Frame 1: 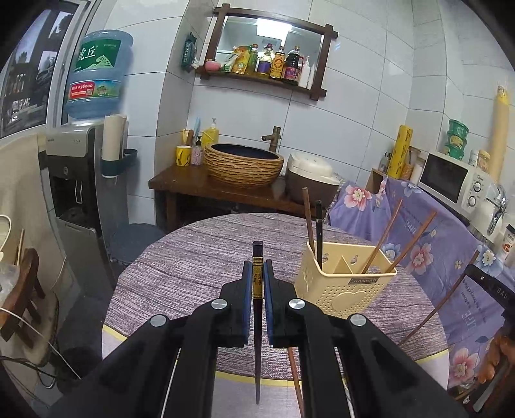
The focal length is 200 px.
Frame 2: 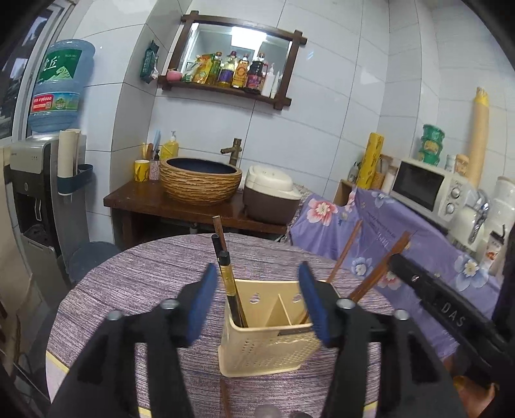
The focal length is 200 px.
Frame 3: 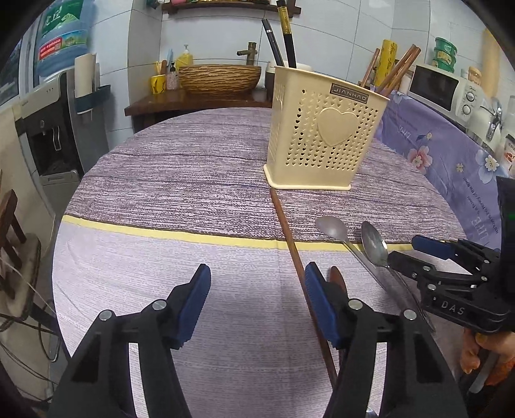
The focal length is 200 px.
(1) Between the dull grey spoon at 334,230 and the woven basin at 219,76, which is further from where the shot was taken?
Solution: the woven basin
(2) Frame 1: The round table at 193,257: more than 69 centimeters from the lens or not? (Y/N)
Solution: N
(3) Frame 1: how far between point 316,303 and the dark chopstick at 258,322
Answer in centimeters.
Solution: about 15.9 centimeters
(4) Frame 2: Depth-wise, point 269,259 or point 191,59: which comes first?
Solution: point 269,259
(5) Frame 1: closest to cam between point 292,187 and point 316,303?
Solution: point 316,303
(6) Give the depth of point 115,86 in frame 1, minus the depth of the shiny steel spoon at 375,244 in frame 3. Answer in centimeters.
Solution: 31.8 centimeters
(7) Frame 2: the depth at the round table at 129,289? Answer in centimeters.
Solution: about 31.2 centimeters
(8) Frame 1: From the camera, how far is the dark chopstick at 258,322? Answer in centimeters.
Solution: about 12.0 centimeters
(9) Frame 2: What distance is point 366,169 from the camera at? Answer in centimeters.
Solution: about 104.8 centimeters
